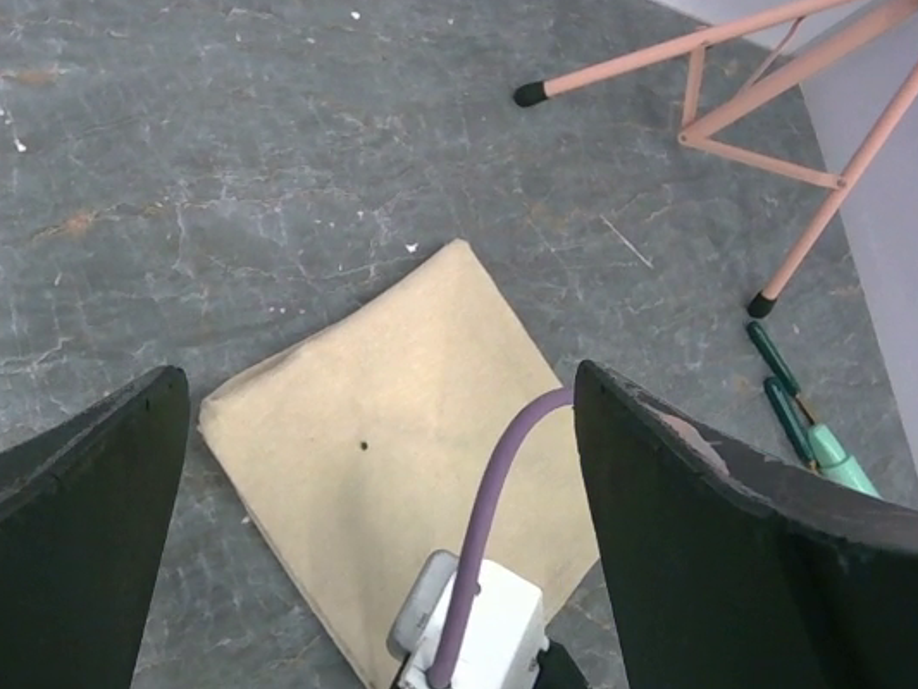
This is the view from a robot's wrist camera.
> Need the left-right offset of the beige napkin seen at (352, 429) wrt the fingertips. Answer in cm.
1.9 to the left
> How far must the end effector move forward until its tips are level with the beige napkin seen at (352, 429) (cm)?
14.7
